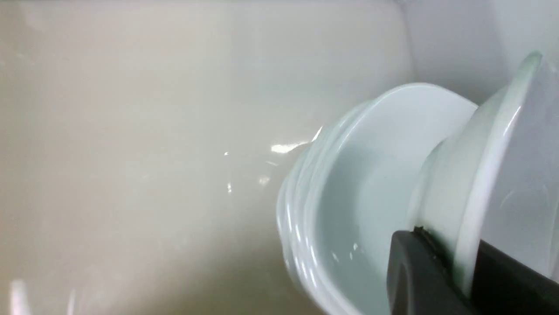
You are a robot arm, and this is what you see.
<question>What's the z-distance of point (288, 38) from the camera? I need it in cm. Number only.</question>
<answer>32.0</answer>
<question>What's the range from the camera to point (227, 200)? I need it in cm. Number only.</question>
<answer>28.1</answer>
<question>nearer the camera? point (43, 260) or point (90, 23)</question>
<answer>point (43, 260)</answer>
